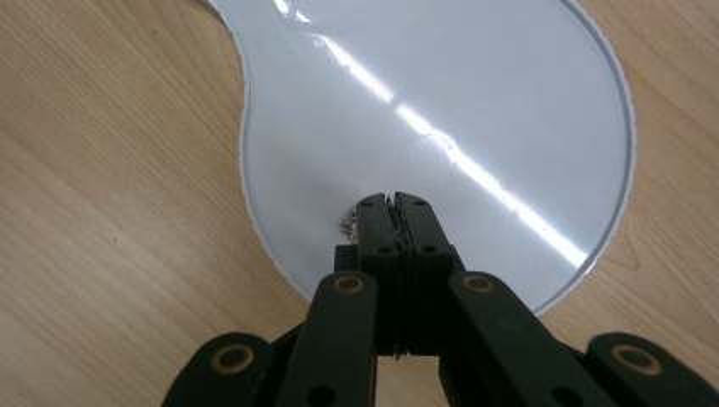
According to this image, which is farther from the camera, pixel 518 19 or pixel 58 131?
pixel 58 131

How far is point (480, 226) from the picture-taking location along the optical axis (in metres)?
0.167

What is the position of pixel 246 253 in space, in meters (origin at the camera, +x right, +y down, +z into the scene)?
(-0.054, 0.025, 0.179)

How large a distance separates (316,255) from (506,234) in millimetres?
86

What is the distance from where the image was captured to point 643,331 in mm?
176

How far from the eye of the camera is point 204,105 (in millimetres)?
172

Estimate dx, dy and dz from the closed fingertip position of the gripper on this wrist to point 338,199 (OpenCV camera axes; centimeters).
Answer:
(-1.8, -0.8, 5.6)

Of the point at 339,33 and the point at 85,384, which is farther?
the point at 85,384

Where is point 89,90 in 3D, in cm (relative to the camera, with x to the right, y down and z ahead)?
(-12.8, -5.3, 17.4)

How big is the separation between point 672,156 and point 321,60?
0.165 metres

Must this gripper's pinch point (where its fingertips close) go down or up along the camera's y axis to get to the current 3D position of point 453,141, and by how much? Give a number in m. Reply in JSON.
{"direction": "up", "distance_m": 0.034}

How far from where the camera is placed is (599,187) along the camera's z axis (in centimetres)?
16.2

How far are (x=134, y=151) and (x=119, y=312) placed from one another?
8.2 centimetres

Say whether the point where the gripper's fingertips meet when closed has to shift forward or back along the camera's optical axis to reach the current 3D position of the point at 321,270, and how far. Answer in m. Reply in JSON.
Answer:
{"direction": "forward", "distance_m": 0.056}

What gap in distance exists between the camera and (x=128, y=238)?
0.181 meters

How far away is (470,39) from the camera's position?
159 mm

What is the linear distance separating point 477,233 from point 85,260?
19.2cm

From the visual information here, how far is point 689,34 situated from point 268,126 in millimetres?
190

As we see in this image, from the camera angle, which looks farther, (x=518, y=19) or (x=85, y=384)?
(x=85, y=384)

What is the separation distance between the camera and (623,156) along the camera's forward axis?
16.0 cm

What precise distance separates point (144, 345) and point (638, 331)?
24.4cm

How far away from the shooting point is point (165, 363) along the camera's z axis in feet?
0.613

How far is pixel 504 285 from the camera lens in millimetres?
72

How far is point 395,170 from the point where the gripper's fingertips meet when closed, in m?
0.059

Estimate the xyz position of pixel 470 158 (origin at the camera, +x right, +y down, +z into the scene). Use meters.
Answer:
(0.050, -0.020, 0.165)
